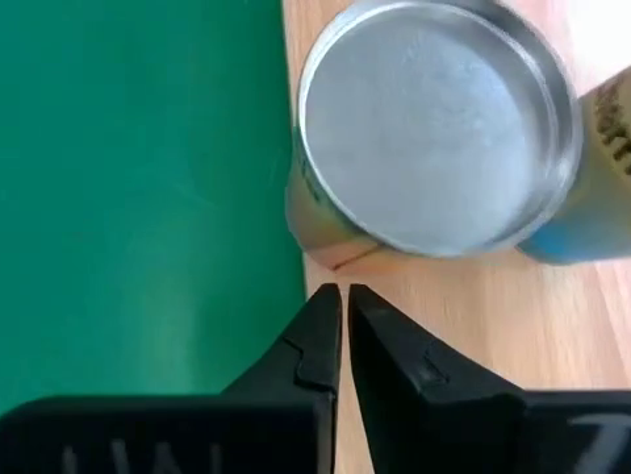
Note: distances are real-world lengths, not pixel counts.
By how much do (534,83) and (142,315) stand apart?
20.9cm

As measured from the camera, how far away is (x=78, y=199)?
9.29 inches

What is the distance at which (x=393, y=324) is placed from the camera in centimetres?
8.2

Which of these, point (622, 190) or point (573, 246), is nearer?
point (622, 190)

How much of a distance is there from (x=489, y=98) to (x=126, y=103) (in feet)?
0.688

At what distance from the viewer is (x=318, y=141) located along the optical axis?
100 mm

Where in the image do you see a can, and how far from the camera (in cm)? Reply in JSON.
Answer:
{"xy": [439, 125], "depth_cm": 10.9}

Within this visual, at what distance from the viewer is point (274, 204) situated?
247 millimetres

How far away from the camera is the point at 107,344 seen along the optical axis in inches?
8.93

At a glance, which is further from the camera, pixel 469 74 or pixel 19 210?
pixel 19 210

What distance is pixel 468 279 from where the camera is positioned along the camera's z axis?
0.675 ft

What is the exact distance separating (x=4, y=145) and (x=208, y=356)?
0.540 feet

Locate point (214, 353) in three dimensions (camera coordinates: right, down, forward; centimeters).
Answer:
(-5.5, 6.3, 23.2)

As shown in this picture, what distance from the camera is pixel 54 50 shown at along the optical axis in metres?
0.247

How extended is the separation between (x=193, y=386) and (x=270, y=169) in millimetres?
127

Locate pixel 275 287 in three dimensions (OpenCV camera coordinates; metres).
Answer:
(-0.023, 0.028, 0.240)

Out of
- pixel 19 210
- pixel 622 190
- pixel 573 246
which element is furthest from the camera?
pixel 19 210

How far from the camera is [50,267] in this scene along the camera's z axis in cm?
22.9
